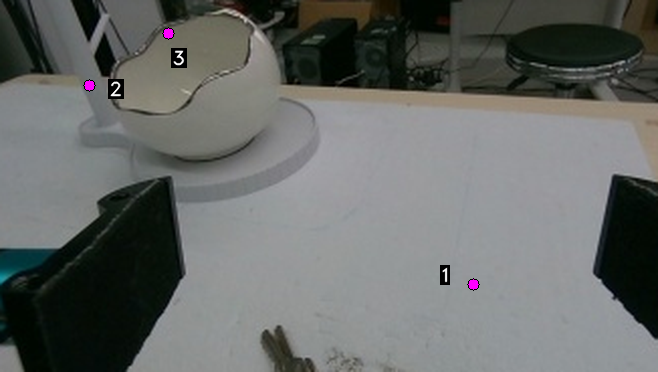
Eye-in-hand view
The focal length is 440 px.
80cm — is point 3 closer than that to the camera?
Yes.
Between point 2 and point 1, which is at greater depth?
point 2
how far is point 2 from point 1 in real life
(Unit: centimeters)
39.3
